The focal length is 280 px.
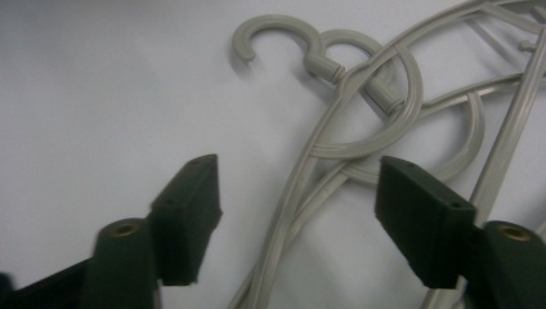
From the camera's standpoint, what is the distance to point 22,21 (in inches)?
7.40

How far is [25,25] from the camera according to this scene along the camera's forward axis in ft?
0.613

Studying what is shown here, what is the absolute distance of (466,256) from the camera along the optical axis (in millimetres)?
70

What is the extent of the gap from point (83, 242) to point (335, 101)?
6.31 inches

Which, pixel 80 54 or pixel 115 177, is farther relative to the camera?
pixel 80 54

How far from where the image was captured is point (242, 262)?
0.468ft

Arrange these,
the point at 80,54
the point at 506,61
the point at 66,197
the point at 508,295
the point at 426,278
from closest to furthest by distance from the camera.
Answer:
the point at 508,295, the point at 426,278, the point at 66,197, the point at 80,54, the point at 506,61

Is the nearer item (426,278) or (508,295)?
(508,295)

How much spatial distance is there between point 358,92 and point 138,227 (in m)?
0.170

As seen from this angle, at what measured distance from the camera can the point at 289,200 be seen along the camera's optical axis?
0.507ft

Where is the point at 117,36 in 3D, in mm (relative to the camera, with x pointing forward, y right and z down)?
(192, -107, -82)

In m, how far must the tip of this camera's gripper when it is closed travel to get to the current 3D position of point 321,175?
0.058

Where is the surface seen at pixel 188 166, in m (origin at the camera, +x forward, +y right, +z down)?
(0.090, -0.027, 0.004)

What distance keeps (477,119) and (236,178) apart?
0.539 ft

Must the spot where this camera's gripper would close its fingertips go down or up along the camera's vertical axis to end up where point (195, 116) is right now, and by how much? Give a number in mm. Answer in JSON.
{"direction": "up", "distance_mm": 30}

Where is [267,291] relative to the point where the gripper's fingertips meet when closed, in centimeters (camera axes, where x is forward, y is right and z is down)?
(2.1, -1.1, 5.9)

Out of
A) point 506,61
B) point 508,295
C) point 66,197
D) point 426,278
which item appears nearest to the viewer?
point 508,295

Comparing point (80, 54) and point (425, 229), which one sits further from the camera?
point (80, 54)

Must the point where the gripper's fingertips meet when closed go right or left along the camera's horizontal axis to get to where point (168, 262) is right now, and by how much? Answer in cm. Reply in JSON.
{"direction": "left", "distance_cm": 3.4}

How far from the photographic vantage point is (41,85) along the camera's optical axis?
0.558 feet

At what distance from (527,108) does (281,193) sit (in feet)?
0.570

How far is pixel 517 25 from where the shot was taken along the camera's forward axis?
0.222 metres

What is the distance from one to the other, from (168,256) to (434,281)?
6.9 centimetres

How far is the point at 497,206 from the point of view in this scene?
171mm

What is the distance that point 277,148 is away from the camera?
17.1 cm

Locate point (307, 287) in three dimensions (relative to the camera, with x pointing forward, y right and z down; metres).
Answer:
(0.141, 0.017, 0.067)

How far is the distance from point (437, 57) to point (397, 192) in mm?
182
